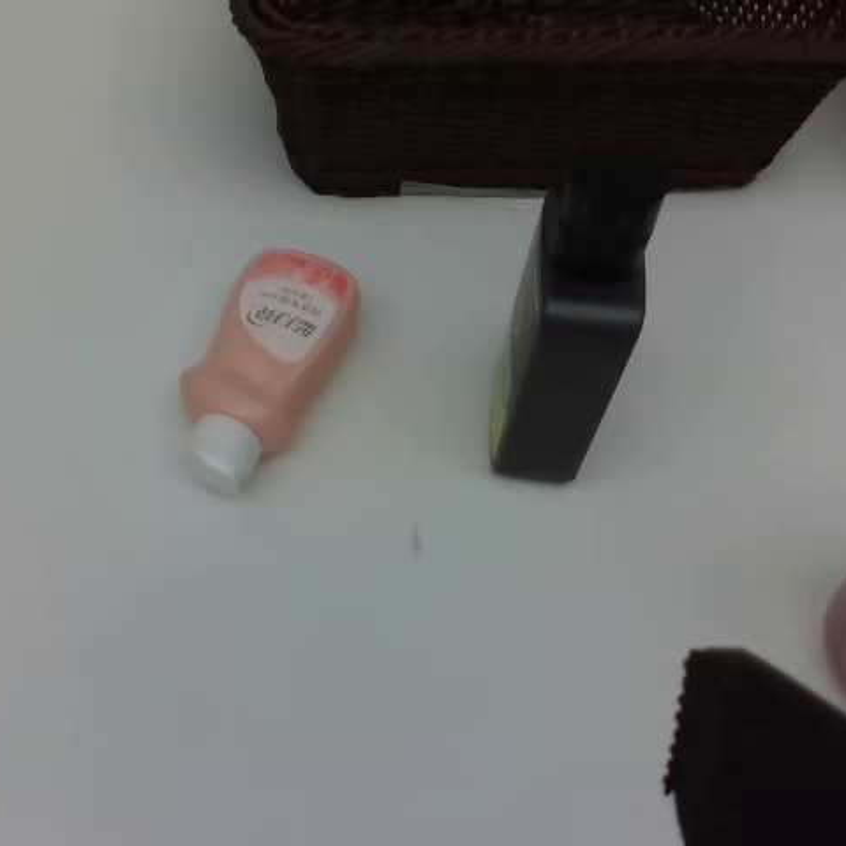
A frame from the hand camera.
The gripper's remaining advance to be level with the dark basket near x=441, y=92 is 0.385 metres.
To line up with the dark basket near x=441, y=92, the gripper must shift right.
